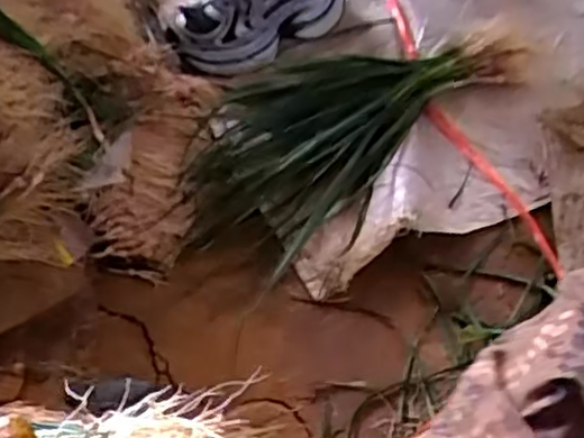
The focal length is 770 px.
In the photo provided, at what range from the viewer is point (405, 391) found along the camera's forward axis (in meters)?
0.807

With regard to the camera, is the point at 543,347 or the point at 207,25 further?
the point at 207,25

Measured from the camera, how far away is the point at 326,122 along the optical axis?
915mm

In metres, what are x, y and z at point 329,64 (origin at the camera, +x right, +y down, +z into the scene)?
(0.046, -0.187, 0.939)

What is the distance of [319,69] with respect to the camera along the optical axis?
36.57 inches

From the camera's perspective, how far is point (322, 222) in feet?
2.941

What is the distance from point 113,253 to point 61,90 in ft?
0.627

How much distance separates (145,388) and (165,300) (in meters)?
0.105

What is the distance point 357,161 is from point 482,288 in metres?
0.210

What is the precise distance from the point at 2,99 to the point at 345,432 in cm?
48.3

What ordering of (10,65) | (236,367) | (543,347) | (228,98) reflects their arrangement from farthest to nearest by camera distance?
(228,98) → (236,367) → (10,65) → (543,347)

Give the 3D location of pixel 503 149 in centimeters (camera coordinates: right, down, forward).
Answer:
(25.5, -8.3, 92.5)

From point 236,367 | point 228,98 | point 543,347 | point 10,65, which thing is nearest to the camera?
point 543,347

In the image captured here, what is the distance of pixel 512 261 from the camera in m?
0.867

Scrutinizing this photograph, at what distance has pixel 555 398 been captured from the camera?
379mm

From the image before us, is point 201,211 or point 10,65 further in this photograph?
point 201,211

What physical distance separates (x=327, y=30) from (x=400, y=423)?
52.4 cm

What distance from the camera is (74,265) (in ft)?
2.823

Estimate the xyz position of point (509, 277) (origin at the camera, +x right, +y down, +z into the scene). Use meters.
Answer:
(0.246, 0.067, 0.862)

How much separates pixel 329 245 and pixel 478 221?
0.576 ft

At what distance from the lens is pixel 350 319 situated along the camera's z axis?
0.857 metres

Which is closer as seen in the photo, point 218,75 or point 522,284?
point 522,284

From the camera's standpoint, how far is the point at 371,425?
0.795 m
